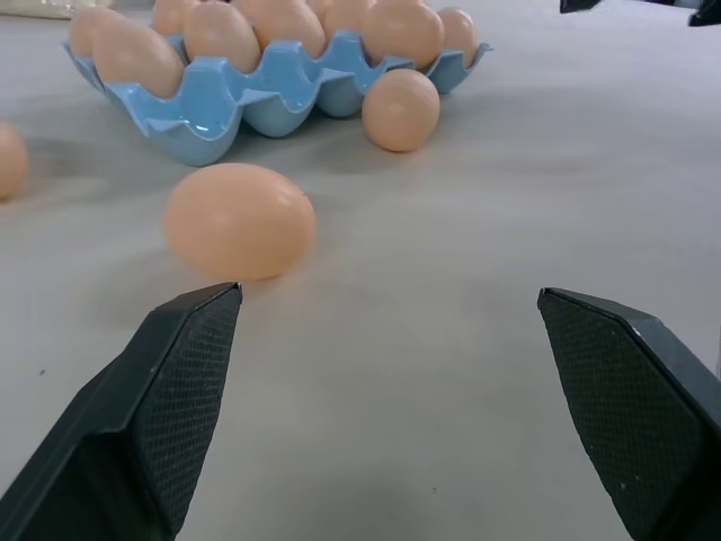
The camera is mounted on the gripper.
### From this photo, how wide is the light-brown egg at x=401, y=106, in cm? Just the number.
4.2

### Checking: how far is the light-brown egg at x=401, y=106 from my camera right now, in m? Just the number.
0.219

